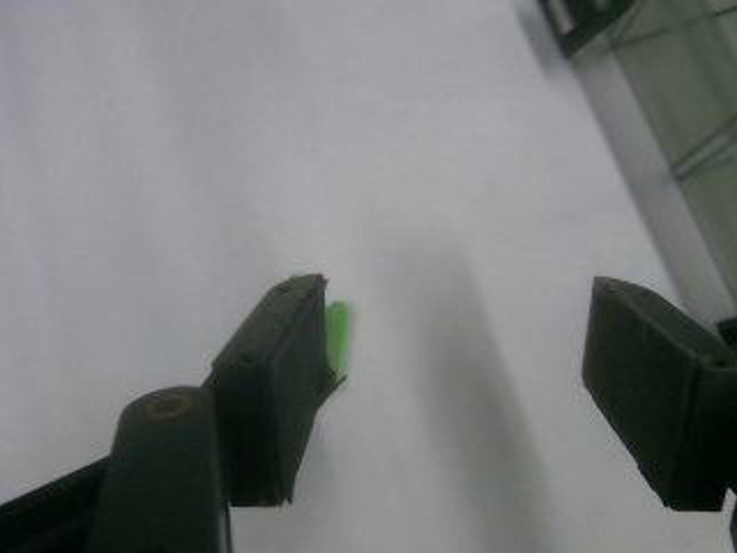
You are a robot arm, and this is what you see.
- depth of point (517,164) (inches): 6.0
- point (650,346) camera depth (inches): 3.0
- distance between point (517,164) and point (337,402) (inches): 3.5
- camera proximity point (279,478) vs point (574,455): point (279,478)
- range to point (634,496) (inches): 5.3
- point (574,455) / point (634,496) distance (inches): 0.8
